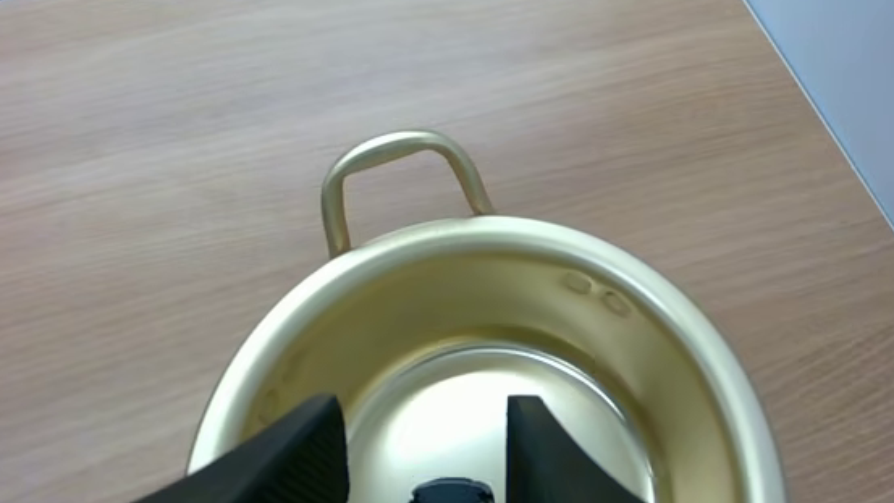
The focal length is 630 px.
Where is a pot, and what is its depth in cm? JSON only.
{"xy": [435, 321], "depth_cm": 23.3}
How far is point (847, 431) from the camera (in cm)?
24.4
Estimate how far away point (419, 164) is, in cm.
31.0
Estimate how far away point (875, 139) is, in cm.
27.7
